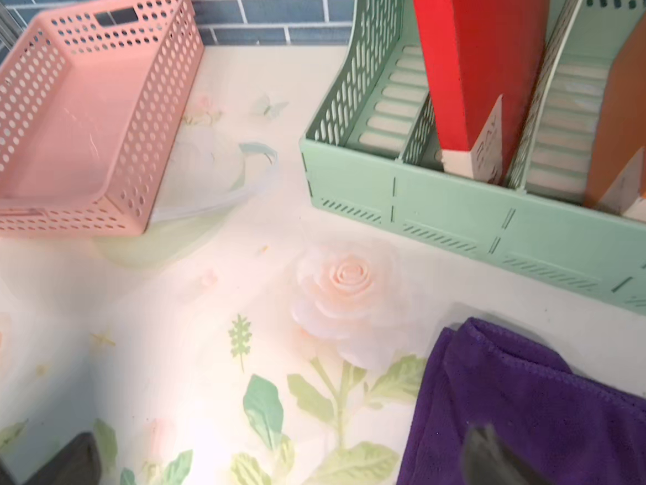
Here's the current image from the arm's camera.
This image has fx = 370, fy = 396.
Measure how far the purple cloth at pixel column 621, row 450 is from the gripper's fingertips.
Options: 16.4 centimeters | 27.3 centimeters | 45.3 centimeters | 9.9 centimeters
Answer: 27.3 centimeters
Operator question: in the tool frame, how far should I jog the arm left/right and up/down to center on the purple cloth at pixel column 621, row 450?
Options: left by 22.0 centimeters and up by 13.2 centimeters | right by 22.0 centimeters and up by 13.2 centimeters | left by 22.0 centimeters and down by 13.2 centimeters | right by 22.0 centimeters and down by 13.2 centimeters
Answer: right by 22.0 centimeters and down by 13.2 centimeters
